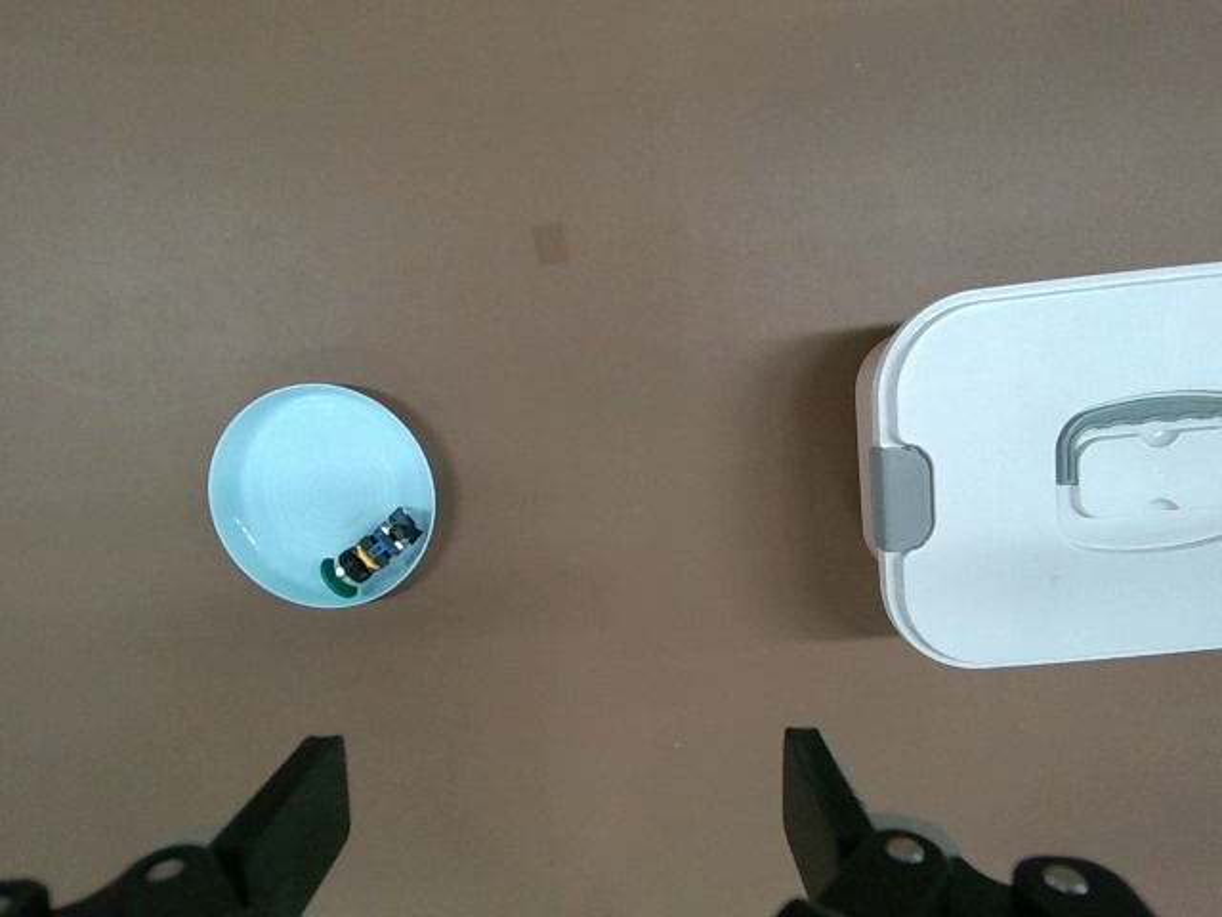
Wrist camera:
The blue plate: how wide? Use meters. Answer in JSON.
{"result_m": 0.184}
